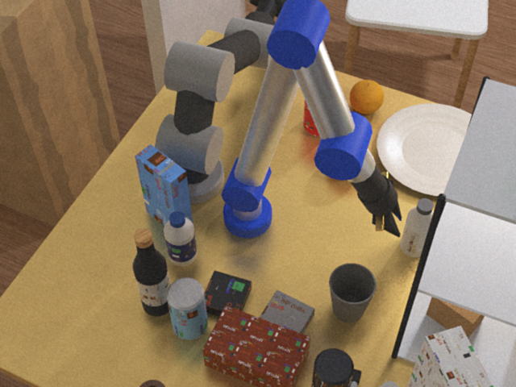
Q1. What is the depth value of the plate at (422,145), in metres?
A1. 1.72 m.

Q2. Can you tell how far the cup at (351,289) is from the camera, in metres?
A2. 1.48 m.

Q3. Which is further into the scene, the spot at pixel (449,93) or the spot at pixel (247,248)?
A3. The spot at pixel (449,93).

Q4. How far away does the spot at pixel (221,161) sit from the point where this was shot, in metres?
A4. 1.66 m.

